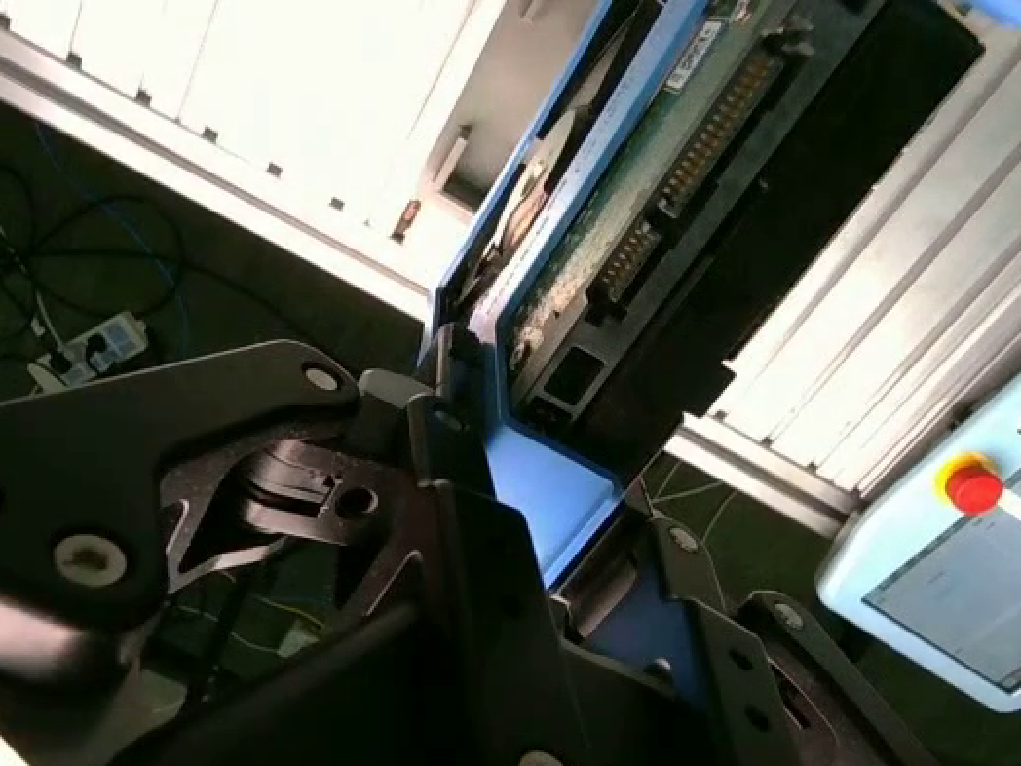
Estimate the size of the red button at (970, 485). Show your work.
Actual size ≈ 3.0 cm
Edge pixels: (957, 472), (992, 507)
Apparent size = √((992 − 957)² + (507 − 472)²) = 49 px
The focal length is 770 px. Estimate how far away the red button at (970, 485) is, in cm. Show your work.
Distance from the camera = focal length × actual size ÷ apparent size = 770 × 3.0 ÷ 49 = 47.1 cm
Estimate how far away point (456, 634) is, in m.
0.078
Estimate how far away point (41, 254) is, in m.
1.329
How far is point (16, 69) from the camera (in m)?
0.419
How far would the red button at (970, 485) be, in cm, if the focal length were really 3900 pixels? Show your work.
Distance from the camera = focal length × actual size ÷ apparent size = 3900 × 3.0 ÷ 49 = 238.8 cm
